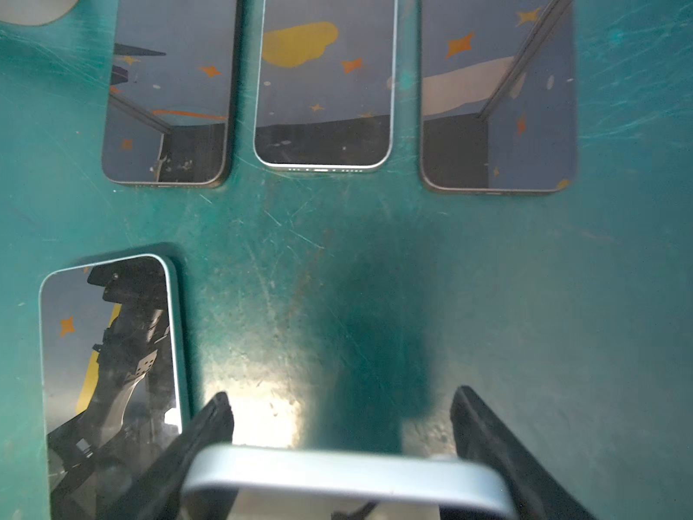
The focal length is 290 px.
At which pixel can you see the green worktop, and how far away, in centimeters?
(591,292), 13.9 centimeters

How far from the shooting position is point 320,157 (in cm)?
14.5

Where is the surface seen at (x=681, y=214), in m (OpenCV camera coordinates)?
(0.153, -0.020, 0.138)

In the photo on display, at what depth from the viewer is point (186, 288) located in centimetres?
15.1

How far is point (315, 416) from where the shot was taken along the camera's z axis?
14.4 cm

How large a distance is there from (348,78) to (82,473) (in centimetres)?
22.5

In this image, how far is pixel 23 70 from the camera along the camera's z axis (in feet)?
0.528

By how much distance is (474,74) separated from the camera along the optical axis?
144 millimetres

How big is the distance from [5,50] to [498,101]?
290 millimetres

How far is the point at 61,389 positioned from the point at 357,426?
0.148 meters

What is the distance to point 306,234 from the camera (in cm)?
14.8

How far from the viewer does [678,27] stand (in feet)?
0.463

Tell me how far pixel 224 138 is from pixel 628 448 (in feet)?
0.753

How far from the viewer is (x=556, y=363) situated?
0.139 metres

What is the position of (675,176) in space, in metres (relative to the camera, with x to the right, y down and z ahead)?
(0.152, -0.036, 0.139)

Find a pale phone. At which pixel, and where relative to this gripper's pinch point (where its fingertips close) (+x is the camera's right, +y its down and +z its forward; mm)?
(345, 468), offset (4, -4, -35)
